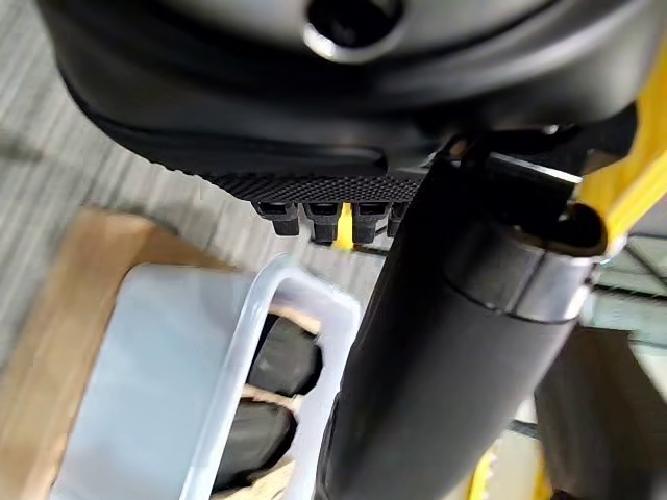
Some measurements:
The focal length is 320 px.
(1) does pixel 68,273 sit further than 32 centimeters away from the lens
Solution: yes
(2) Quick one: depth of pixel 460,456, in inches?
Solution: Estimated at 2.7 inches.
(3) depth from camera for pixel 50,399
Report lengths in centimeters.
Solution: 51.8 centimeters or so.
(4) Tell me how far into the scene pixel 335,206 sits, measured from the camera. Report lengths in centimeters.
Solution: 15.6 centimeters or so.
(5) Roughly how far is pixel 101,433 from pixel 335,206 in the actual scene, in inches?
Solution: About 21.9 inches apart.
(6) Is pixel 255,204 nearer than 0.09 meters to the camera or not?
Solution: no
